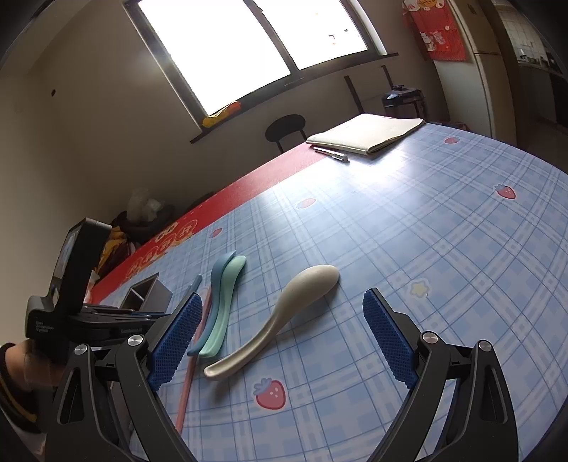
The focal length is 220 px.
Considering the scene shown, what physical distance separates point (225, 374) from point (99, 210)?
60.86 inches

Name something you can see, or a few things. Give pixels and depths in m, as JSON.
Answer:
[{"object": "folded beige cloth", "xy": [369, 133], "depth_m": 0.391}, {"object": "cream spoon", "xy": [284, 316], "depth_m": 0.170}, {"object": "black stool", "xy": [286, 126], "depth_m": 1.126}, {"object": "pen", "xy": [332, 154], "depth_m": 0.400}]

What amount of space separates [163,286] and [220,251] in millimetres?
106

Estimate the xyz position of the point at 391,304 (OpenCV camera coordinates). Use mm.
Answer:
(83, 50, 142)

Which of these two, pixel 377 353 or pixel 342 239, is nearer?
pixel 377 353

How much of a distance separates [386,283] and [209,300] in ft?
0.64

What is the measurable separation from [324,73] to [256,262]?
1.36 metres

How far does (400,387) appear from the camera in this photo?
0.307ft

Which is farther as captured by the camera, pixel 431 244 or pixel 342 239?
pixel 342 239

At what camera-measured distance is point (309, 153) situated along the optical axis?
493 mm

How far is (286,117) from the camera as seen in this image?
1.10 metres

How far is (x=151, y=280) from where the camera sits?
0.29 meters

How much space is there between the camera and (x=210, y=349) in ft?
0.56

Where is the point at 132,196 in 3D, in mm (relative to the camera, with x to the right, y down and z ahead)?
(-842, -227, 1034)

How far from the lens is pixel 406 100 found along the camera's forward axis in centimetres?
85.7

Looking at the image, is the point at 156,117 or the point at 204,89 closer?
the point at 156,117

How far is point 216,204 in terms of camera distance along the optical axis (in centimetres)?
53.8

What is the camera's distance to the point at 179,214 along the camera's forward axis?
132.0cm
